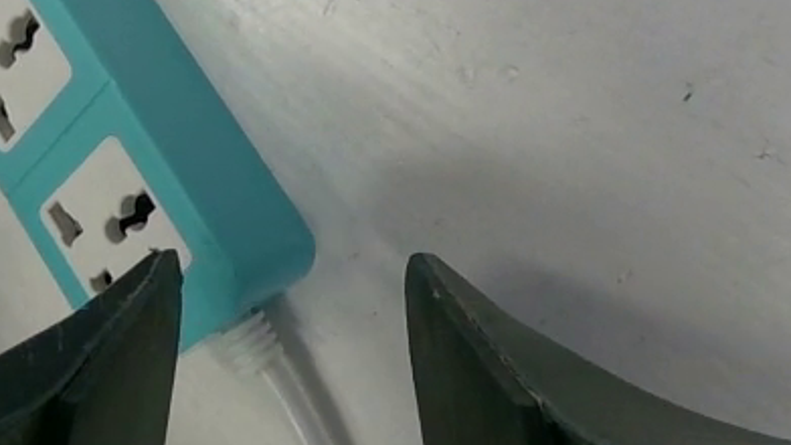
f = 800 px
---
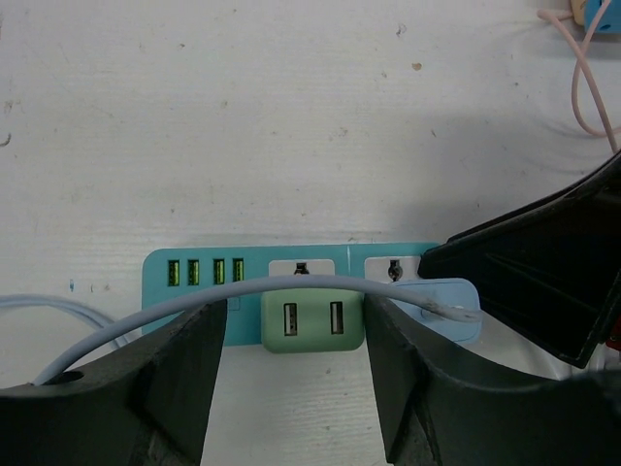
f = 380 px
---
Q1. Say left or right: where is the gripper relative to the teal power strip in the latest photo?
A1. right

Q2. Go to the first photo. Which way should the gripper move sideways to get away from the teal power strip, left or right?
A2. right

